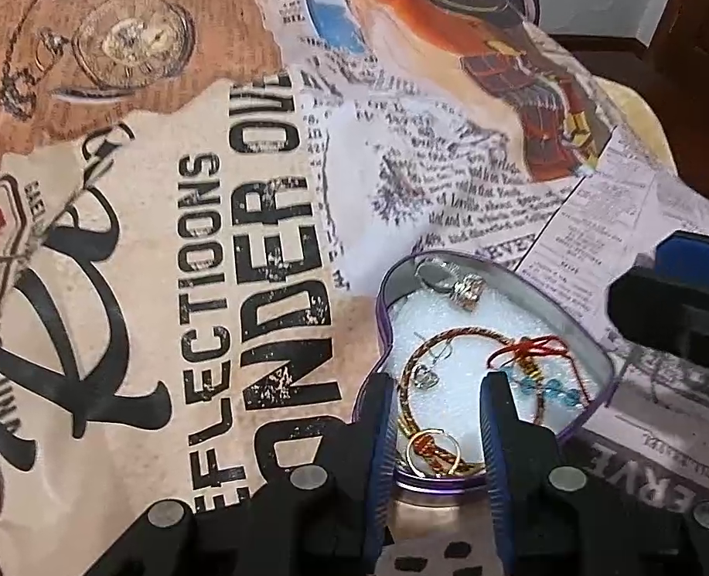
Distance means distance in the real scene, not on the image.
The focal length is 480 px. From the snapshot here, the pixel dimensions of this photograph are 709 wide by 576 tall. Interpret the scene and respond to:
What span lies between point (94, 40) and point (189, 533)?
477 mm

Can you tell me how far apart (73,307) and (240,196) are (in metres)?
0.103

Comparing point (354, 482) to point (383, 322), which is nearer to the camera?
point (354, 482)

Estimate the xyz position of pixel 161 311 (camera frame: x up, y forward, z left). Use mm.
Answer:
(-11, 208, 90)

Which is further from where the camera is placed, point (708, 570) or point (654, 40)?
point (654, 40)

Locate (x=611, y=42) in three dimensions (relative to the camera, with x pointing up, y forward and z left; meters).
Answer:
(1.109, 1.694, -1.108)

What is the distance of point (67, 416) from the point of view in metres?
0.166

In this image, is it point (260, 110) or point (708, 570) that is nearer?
point (708, 570)

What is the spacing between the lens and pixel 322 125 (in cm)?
27.3

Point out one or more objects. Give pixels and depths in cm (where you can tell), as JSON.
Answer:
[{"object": "newsprint-pattern blanket", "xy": [193, 204], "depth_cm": 23.7}, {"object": "heart-shaped tin", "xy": [576, 335], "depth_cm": 17.5}, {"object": "gold bangle", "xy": [441, 390]}, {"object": "silver ring", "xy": [469, 287]}, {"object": "red knotted cord", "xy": [533, 351]}]

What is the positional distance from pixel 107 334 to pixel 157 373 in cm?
3.0

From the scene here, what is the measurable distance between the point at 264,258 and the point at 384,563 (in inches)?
5.72

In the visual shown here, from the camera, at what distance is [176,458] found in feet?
0.563

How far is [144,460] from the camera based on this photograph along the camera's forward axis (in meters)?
0.166

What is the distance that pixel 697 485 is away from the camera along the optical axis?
0.150 m

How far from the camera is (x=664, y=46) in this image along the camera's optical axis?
1.559 metres

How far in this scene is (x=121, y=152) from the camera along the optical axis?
0.246 meters

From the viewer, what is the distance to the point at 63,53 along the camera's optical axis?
1.159 feet
